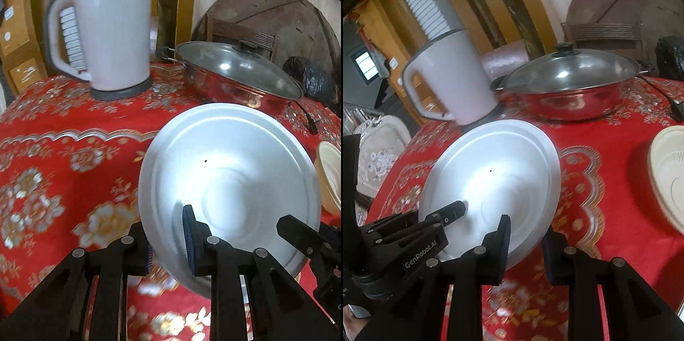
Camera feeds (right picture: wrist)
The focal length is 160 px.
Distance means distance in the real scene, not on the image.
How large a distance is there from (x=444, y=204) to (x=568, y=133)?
0.681ft

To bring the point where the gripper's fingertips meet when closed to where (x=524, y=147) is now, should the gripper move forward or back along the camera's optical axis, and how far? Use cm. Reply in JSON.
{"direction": "forward", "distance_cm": 3.4}

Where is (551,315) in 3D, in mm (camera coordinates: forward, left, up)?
(104, -33, -137)

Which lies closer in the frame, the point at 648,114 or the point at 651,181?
the point at 651,181

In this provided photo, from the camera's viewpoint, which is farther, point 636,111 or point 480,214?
point 636,111

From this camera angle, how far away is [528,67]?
1.051ft

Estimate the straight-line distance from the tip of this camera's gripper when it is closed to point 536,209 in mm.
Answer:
23

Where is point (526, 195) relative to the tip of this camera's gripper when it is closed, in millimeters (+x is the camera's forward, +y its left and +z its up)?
(36, -3, 17)

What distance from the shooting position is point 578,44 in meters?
0.504

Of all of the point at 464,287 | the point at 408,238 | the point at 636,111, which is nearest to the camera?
the point at 464,287

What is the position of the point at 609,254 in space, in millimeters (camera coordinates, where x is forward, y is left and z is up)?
(120, -91, -80)

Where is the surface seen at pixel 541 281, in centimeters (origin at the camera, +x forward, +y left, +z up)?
(13.1, -2.6, -10.9)

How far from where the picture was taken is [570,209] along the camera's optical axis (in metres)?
0.168

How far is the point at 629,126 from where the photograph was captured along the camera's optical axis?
202mm

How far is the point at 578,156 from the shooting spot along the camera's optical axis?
0.208 m

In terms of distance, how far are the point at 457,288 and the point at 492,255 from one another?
0.099ft

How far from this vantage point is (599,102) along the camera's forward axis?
194 mm

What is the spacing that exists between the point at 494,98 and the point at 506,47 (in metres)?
0.544

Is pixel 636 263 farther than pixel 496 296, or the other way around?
pixel 496 296

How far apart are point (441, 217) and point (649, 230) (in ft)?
0.693

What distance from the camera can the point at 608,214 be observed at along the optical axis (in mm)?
146

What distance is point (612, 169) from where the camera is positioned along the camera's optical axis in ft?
0.571

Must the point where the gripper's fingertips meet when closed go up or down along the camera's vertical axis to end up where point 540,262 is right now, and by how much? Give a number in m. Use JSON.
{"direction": "down", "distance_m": 0.051}

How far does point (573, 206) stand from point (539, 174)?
0.059 metres

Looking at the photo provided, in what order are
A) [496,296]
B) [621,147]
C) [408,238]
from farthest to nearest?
[621,147]
[496,296]
[408,238]

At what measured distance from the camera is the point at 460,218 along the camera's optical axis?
171mm

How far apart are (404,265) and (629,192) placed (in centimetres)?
21.5
